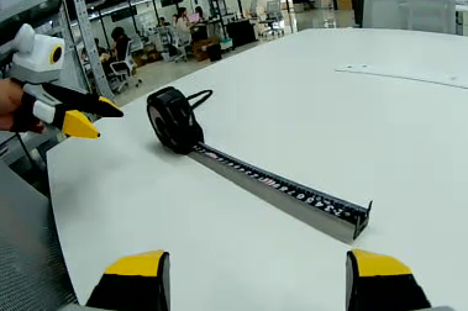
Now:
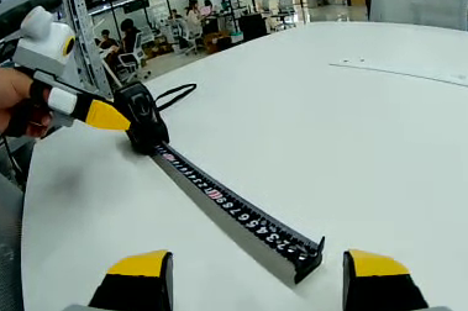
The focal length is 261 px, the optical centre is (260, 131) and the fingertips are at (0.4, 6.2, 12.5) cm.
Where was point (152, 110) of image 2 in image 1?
[189, 113]
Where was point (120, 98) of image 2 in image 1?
[157, 102]
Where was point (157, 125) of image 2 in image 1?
[194, 127]
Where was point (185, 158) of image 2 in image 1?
[228, 155]
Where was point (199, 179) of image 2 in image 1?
[248, 172]
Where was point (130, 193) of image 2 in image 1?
[172, 190]
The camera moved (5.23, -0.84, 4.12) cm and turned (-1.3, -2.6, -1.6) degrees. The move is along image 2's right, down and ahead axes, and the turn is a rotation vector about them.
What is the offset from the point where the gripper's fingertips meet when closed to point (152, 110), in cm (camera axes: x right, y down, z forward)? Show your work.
Match in image 1: (189, 113)
Lens distortion: too large to triangulate
Estimated depth ≈ 30.3 cm
Right of the camera ≈ -13.3 cm
Down from the camera ≈ -2.6 cm
From the fingertips = (right, down, depth) - fingertips = (-13.3, -2.6, 30.3) - (0.4, 6.2, 12.5) = (-13.7, -8.8, 17.8) cm
Between the fingers? no
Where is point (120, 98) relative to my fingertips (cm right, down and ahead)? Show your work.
Match in image 1: (157, 102)
Lens distortion: too large to triangulate
Estimated depth ≈ 29.4 cm
Right of the camera ≈ -17.6 cm
Down from the camera ≈ -4.2 cm
From the fingertips = (right, down, depth) - fingertips = (-17.6, -4.2, 29.4) - (0.4, 6.2, 12.5) = (-18.0, -10.4, 16.9) cm
Between the fingers? no
